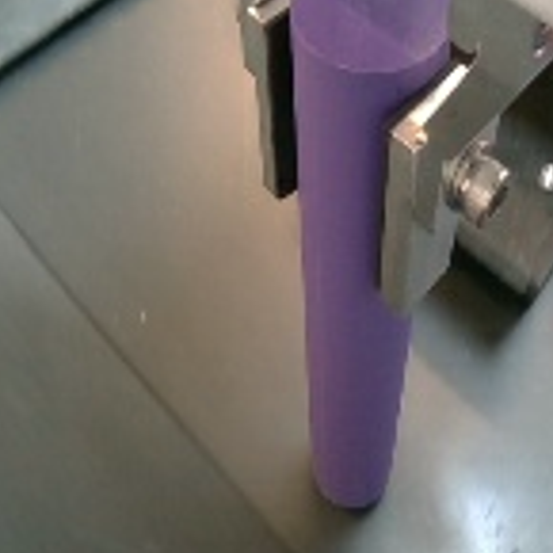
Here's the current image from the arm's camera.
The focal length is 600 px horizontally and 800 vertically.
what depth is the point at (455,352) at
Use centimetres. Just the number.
26.1
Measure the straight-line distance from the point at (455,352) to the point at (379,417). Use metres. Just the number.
0.087
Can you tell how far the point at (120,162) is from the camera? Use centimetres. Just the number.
32.9
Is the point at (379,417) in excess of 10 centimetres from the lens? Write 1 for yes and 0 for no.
1
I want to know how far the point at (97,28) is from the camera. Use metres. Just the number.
0.384
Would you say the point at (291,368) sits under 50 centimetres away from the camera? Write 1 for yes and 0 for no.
1
